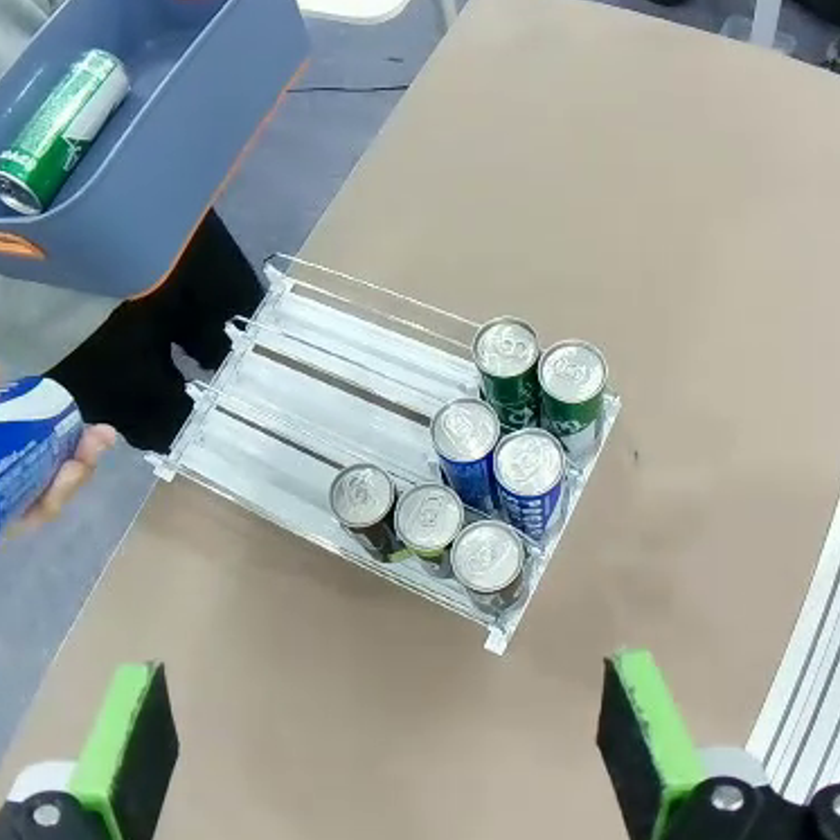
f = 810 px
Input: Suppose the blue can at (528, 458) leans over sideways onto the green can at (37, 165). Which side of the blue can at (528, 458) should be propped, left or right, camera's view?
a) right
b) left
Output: b
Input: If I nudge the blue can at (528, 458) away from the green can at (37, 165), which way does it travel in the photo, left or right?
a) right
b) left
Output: a
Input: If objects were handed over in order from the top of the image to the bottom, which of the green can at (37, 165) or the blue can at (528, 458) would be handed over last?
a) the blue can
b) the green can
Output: a
